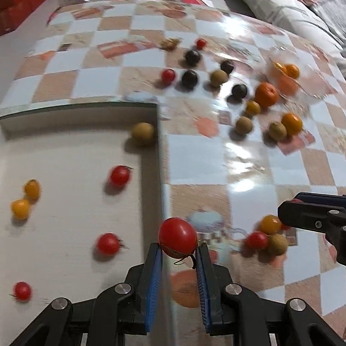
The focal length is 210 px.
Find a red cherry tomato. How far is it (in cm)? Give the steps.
Pixel: (177, 237)
Opposite edges: (178, 217), (178, 259)
Size in the image = 259 - 217 = 42 px
Physical size ~ 2.4 cm
Depth = focal length * physical size / size in the image = 210 * 2.4 / 42 = 12.0 cm
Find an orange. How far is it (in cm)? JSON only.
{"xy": [267, 94], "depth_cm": 26.0}
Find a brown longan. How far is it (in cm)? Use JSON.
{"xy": [142, 133], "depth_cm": 21.2}
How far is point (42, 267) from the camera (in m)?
0.171
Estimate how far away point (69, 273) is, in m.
0.175
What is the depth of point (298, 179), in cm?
25.8
